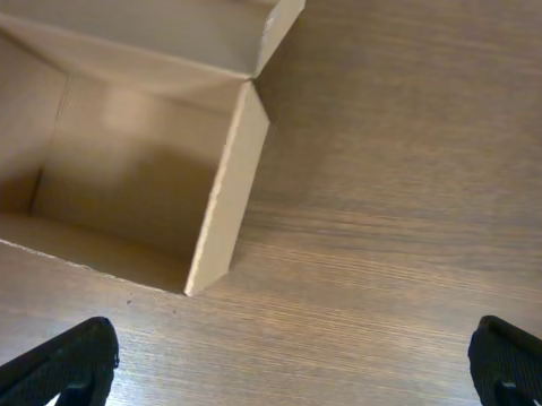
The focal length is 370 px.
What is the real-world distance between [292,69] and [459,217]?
0.190m

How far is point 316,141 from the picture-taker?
313mm

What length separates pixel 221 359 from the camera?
318mm

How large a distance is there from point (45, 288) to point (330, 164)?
27.5 cm

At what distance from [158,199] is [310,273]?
14.6 centimetres

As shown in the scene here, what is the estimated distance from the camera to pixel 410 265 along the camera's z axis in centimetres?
29.9

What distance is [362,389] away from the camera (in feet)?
0.988

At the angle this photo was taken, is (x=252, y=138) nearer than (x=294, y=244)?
Yes

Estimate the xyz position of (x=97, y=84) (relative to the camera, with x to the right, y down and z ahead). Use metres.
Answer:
(-0.154, -0.106, 0.340)

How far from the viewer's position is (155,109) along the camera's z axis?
1.092 ft

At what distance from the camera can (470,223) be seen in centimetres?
29.4

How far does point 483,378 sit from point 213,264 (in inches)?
7.59

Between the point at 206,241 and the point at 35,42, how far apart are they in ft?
0.635

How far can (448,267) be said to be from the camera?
0.967 feet

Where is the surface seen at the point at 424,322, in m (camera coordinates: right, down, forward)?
(0.129, 0.100, 0.296)

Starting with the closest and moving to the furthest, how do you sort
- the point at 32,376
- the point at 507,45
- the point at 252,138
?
the point at 32,376
the point at 252,138
the point at 507,45

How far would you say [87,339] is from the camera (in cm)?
8.6

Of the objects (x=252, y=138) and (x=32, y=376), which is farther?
(x=252, y=138)

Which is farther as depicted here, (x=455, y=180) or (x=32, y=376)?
(x=455, y=180)

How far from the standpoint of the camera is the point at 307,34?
31.7 cm

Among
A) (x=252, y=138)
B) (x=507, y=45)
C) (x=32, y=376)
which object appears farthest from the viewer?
(x=507, y=45)

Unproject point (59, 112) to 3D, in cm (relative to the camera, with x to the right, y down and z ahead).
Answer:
(-19.0, -8.2, 34.5)

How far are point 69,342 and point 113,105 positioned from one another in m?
0.298
